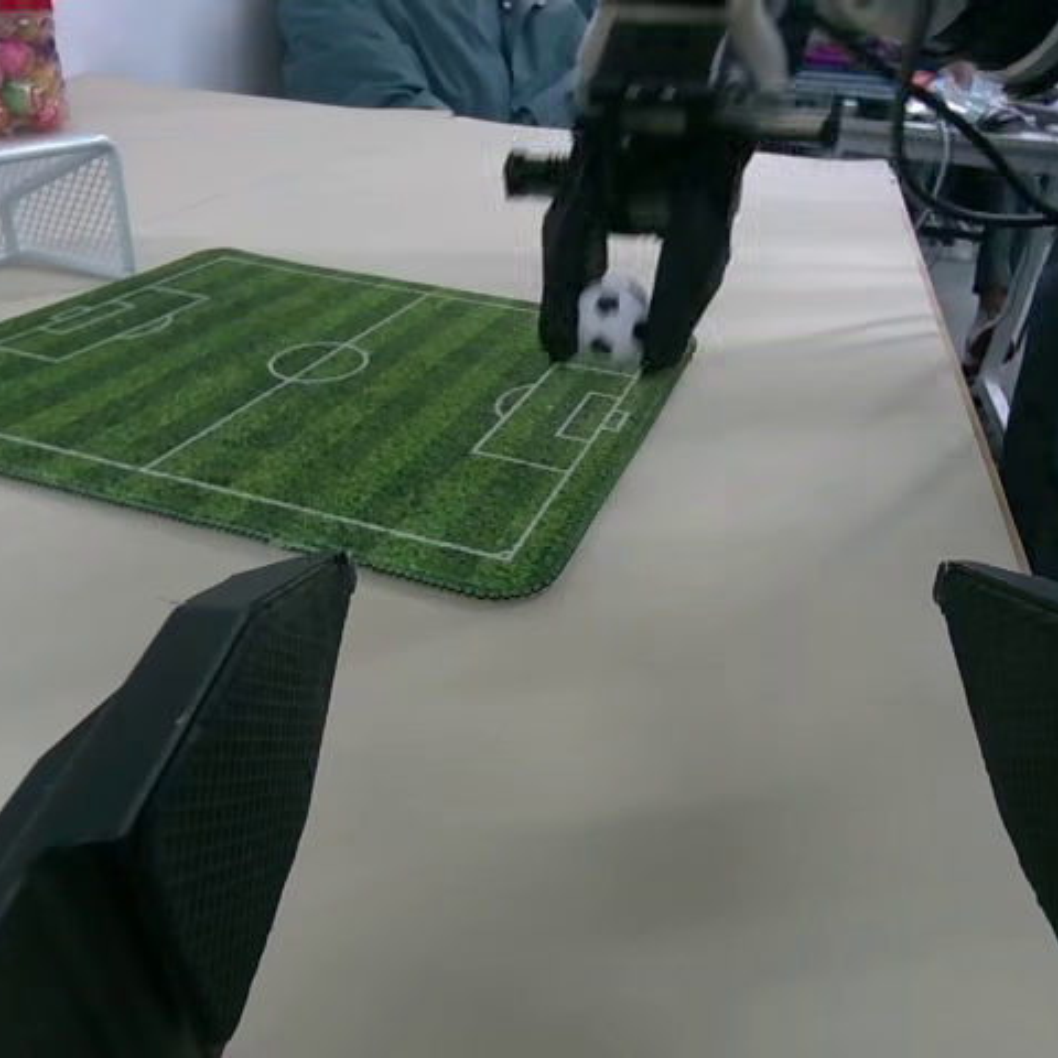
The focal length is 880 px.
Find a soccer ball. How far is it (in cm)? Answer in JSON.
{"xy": [611, 303], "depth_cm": 26.5}
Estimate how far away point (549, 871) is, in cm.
13.7
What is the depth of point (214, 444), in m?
0.248
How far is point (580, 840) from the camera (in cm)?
14.3
